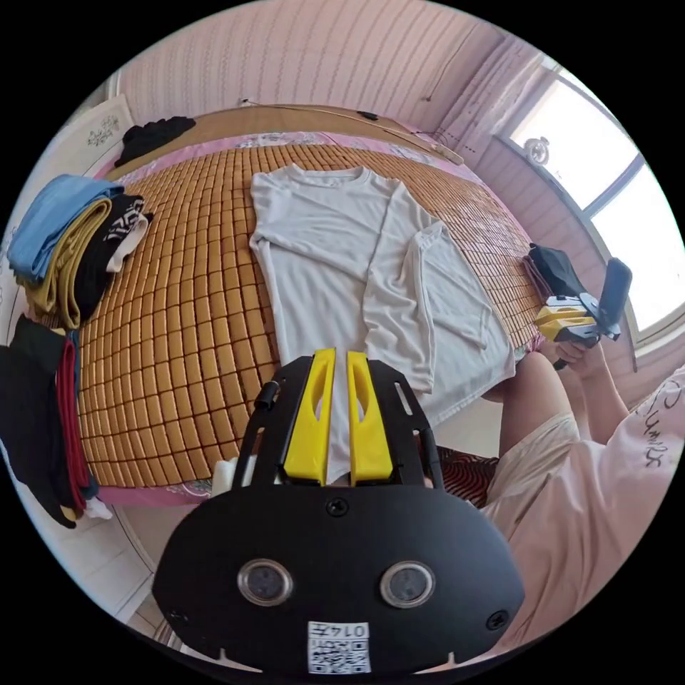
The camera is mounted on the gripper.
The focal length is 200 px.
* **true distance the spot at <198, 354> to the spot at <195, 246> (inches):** 8
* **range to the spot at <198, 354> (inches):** 9
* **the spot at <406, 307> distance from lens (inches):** 12
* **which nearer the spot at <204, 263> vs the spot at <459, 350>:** spot at <204, 263>
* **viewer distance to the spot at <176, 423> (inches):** 8
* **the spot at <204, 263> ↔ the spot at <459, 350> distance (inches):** 18
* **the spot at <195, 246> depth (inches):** 11
